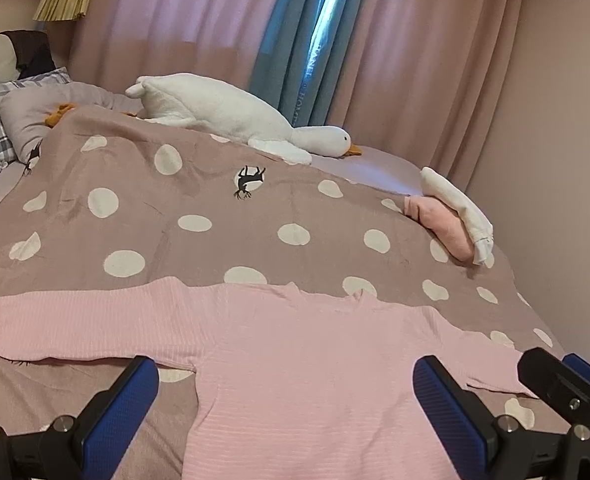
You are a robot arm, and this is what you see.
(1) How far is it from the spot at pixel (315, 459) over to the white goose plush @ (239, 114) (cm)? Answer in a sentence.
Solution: The spot at pixel (315, 459) and the white goose plush @ (239, 114) are 81 cm apart.
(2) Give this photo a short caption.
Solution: Pink shirt laid out on a bed
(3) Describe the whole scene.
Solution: A pink long-sleeved top is spread out on a bed with brown polka-dot bedding, with black and blue gripper fingers at the lower edges of the view. A white goose plush lies on the far side of the bed, near some pillows. Pink and blue curtains hang behind it.
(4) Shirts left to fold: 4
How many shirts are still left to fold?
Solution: 4 shirts
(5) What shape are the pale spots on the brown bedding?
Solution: Round dots
